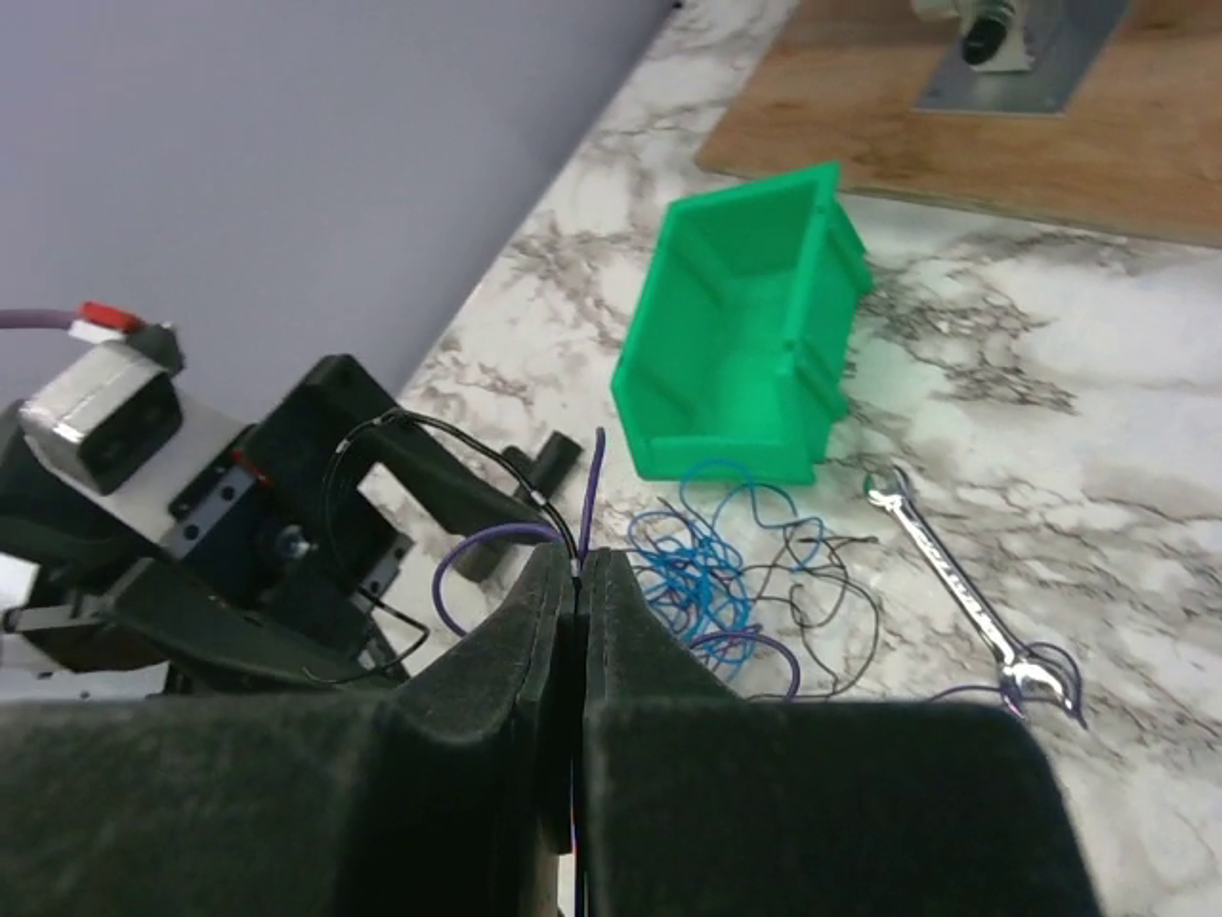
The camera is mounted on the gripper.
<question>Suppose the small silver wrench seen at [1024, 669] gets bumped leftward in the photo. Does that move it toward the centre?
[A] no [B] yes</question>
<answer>B</answer>
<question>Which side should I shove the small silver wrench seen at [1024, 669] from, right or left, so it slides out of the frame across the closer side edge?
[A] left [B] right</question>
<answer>A</answer>
